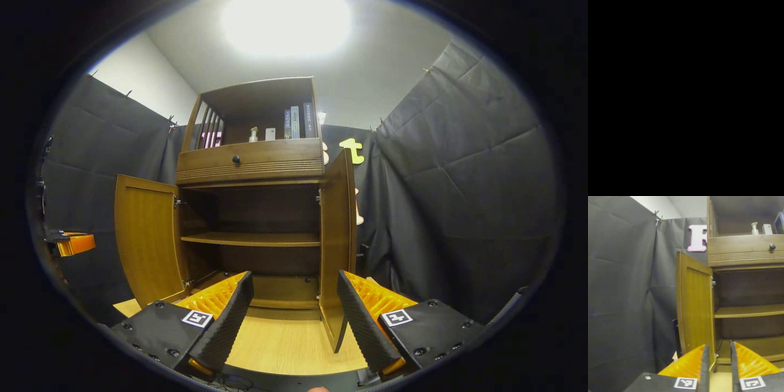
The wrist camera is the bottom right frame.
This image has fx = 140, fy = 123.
The dark round knob at (772, 246) to the spot at pixel (695, 277), how far? 390 mm
The spot at pixel (615, 278) to the small pale bottle at (754, 228), how far? 1063 mm
The spot at pixel (604, 276) to the spot at pixel (664, 319), how far? 648 mm
